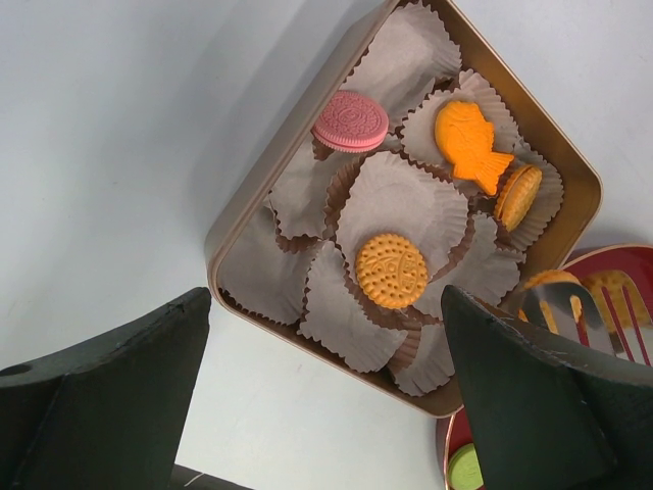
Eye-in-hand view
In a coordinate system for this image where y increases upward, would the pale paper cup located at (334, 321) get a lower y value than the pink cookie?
Yes.
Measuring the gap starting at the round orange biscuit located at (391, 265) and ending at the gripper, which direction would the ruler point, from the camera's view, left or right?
Left.
